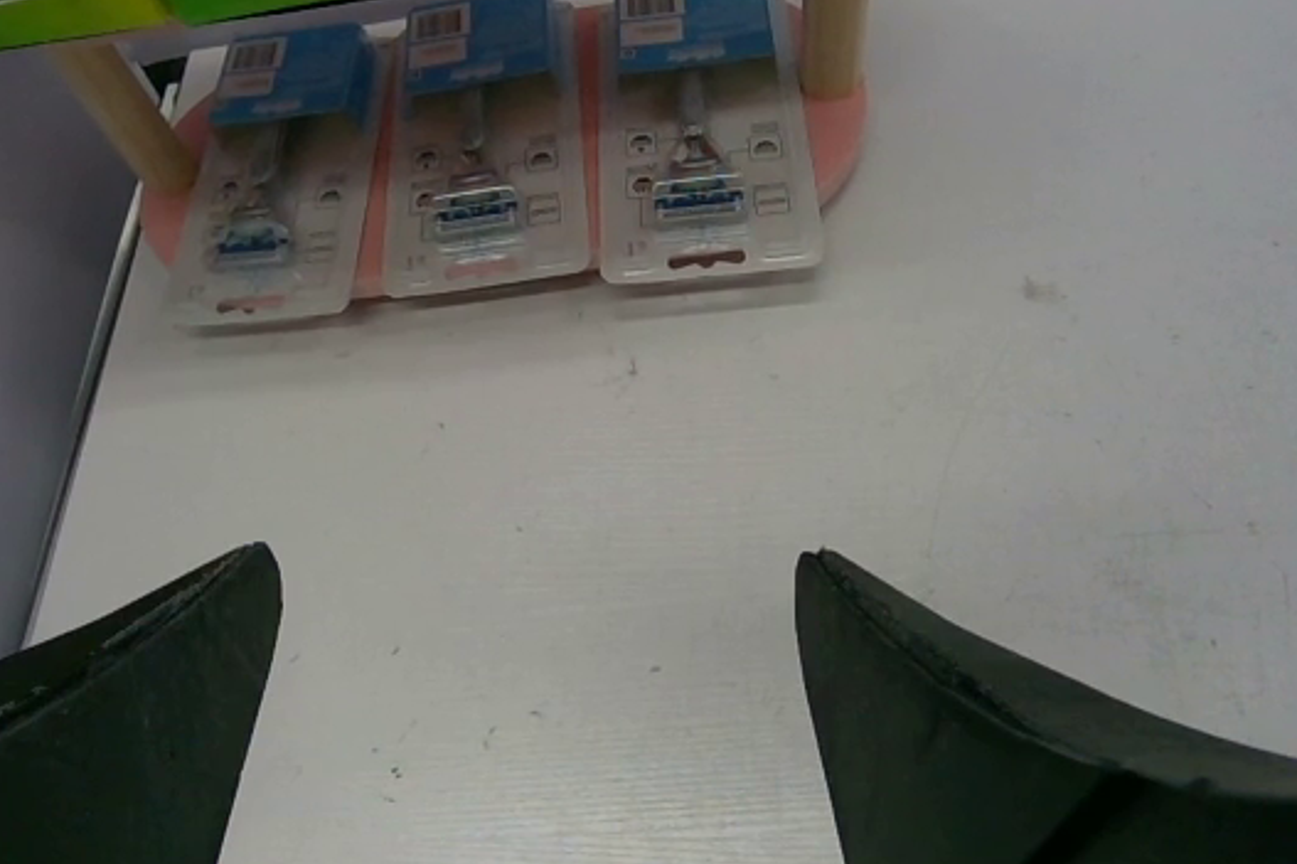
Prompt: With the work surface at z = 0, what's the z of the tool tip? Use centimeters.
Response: 25.5

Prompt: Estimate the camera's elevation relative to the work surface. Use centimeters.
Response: 39.2

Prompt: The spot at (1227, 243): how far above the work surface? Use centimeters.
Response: 0.0

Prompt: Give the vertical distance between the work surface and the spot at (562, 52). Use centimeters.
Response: 3.4

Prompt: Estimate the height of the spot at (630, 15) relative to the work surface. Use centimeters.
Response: 5.1

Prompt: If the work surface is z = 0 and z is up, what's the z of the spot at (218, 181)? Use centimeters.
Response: 3.6

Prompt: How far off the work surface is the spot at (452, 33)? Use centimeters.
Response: 5.1

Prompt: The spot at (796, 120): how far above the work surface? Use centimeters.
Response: 3.1

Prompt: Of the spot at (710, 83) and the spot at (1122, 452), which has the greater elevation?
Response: spot at (710, 83)

